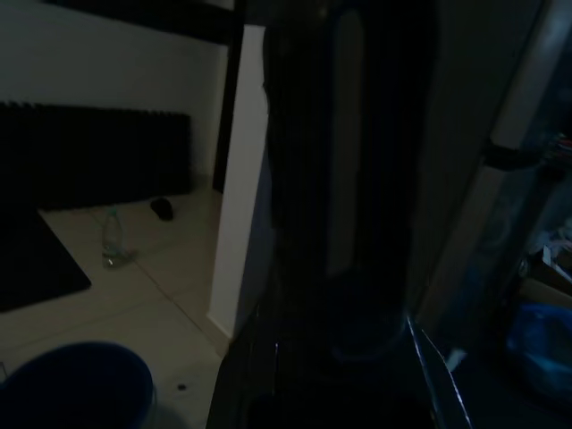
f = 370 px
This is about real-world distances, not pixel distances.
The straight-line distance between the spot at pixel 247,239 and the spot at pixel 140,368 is 42.2 cm.
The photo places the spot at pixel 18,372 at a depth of 73.9 cm.
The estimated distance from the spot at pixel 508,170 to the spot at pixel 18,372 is 108.1 cm.
